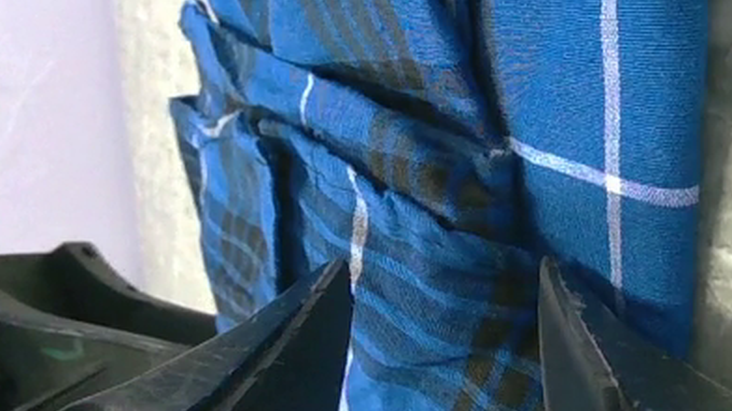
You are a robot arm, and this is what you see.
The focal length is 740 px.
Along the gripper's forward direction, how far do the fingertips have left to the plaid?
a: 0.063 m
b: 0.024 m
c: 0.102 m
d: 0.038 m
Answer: d
